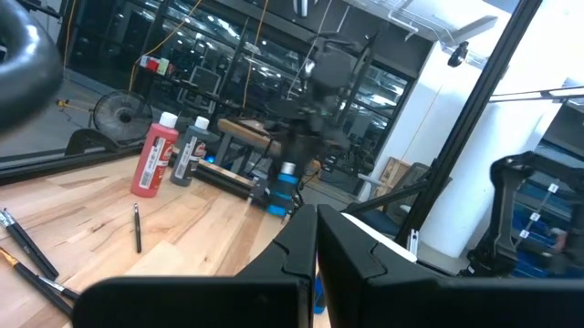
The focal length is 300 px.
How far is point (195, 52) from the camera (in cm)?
406.5
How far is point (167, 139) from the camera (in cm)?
54.1
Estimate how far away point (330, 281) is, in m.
0.085
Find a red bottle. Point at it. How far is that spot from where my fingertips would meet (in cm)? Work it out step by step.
Where the fingertips would meet: at (321, 218), depth ≈ 11.0 cm
Red bottle: at (162, 135), depth ≈ 53.5 cm
Ahead = object depth − fingertip depth = 53.5 − 11.0 = 42.5 cm
Right of the fingertips ≈ -24.8 cm
Down from the fingertips ≈ -7.7 cm
Distance = √(ahead² + right² + down²) = √(42.5² + (-24.8)² + (-7.7)²) = 49.8 cm
